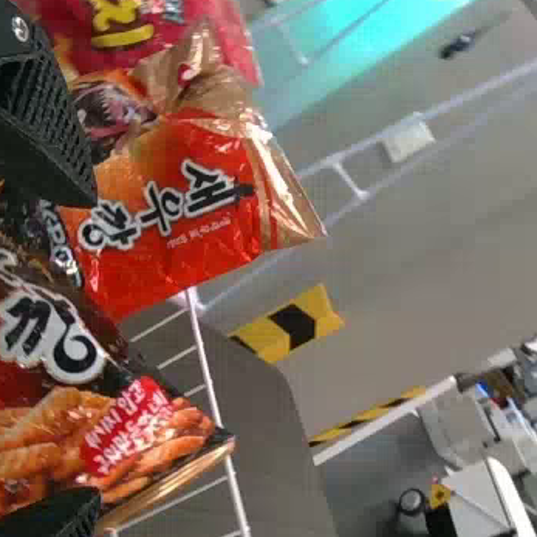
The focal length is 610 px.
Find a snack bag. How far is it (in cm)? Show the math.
Location: (200, 194)
Endpoints: (62, 217), (265, 128)
Size in pixels = √((265 − 62)² + (217 − 128)²) = 222 px
Physical size ≈ 12.2 cm
Distance from the camera = focal length × physical size / size in pixels = 610 × 12.2 / 222 = 33.5 cm
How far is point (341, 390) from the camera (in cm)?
199.7
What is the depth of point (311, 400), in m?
1.99
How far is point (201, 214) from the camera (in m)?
0.33
